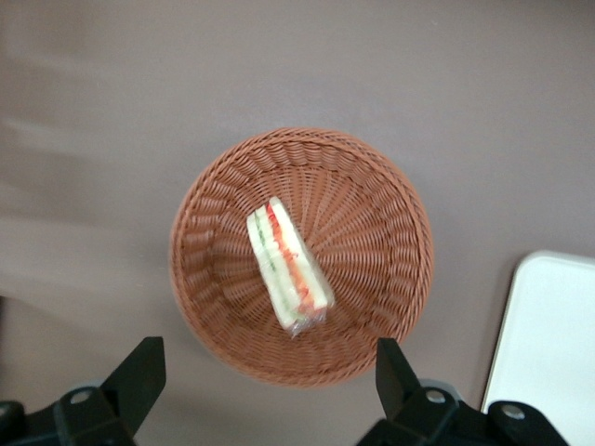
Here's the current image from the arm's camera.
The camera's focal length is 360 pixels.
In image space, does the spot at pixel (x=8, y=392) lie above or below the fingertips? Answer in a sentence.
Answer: In the shot, the spot at pixel (x=8, y=392) is below the fingertips.
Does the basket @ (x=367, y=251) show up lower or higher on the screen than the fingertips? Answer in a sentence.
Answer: In the photo, the basket @ (x=367, y=251) appears higher than the fingertips.
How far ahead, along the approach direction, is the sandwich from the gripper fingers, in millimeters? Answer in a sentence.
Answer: To be level with the sandwich, the gripper must still advance 198 millimeters.
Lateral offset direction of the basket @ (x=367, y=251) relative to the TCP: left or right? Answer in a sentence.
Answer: From the hand's current position, the basket is to the right.
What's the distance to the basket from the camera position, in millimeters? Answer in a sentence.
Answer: From where the picture was taken, the basket is about 438 millimeters away.
